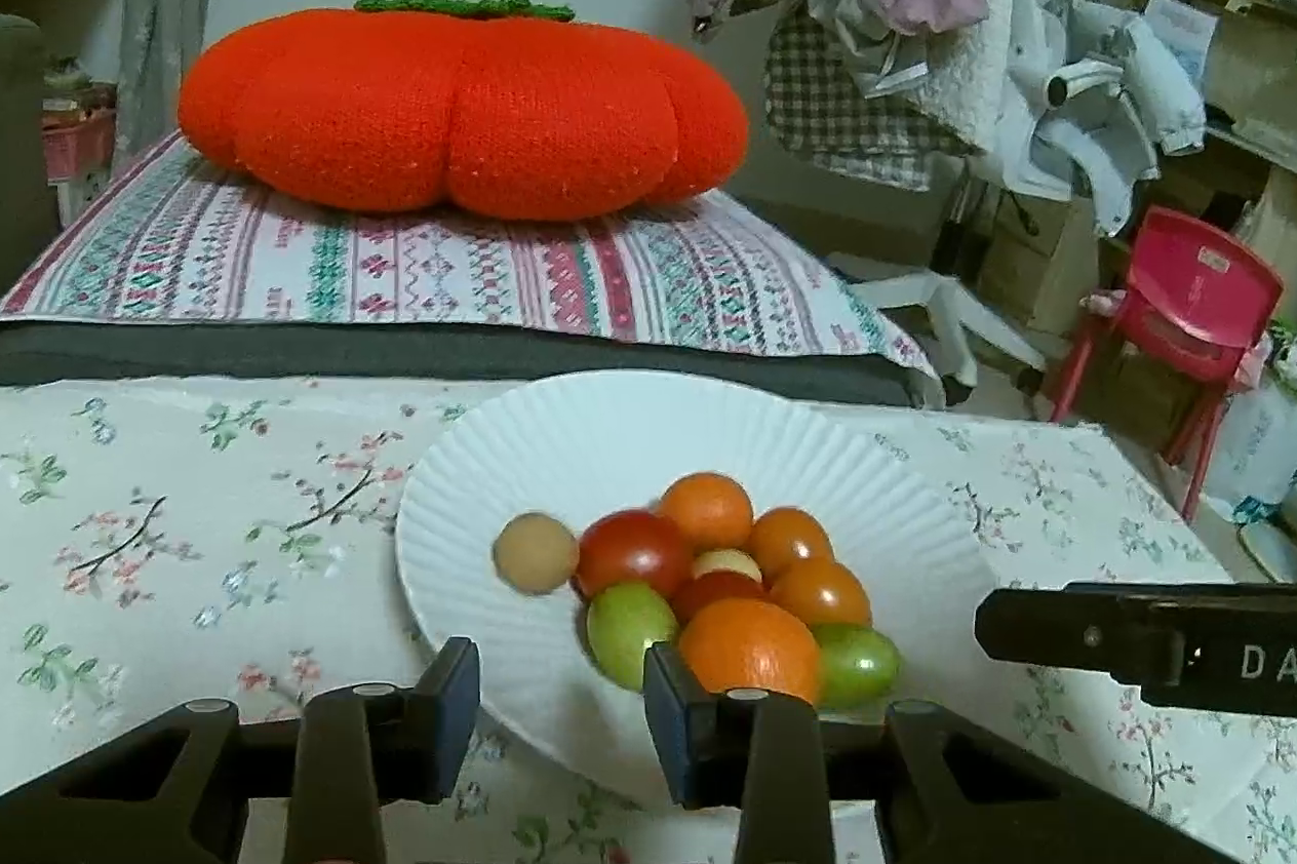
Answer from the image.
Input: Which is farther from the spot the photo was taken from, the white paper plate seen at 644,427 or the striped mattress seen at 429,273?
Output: The striped mattress.
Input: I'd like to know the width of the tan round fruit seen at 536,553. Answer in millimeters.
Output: 26 millimeters.
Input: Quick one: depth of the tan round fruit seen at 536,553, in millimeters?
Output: 242 millimeters.
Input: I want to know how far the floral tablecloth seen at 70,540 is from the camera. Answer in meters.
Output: 0.244 meters.
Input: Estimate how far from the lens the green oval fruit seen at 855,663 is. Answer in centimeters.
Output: 21.0 centimeters.
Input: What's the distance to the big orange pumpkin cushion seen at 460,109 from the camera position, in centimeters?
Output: 34.3 centimeters.
